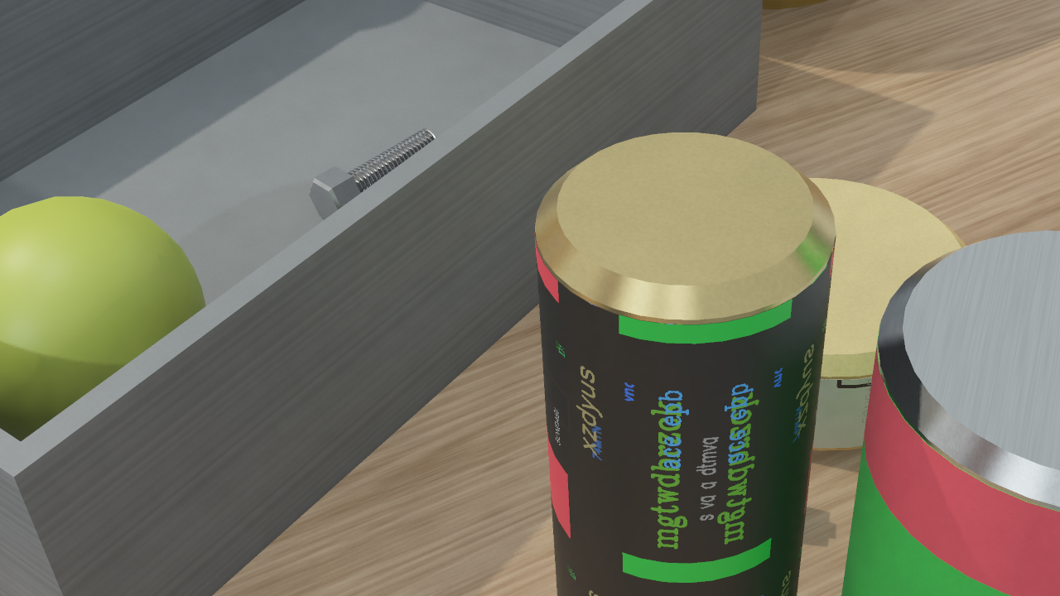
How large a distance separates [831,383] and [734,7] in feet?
0.522

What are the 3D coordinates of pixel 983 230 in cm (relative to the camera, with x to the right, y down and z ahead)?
(14.4, -2.1, 45.7)

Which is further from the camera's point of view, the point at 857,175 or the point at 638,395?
the point at 857,175

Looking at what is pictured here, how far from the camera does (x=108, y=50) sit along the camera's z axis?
1.699 feet

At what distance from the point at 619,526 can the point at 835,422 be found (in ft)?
0.396

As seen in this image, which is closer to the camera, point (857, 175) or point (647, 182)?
point (647, 182)

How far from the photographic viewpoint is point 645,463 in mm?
259

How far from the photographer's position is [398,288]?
1.240 feet

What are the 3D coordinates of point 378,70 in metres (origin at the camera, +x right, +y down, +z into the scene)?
(-0.057, -0.086, 0.545)

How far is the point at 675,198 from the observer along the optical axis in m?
0.255

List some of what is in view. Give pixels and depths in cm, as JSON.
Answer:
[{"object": "bolt", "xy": [358, 179], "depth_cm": 47.1}]

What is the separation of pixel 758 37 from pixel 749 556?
0.857ft

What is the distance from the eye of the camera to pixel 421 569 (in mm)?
365

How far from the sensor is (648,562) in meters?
0.277

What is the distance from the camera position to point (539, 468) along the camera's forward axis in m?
0.389

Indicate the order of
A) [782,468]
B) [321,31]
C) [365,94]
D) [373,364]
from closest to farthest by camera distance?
[782,468], [373,364], [365,94], [321,31]

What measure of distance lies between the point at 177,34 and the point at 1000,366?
0.377 m

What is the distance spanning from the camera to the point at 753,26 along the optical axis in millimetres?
490
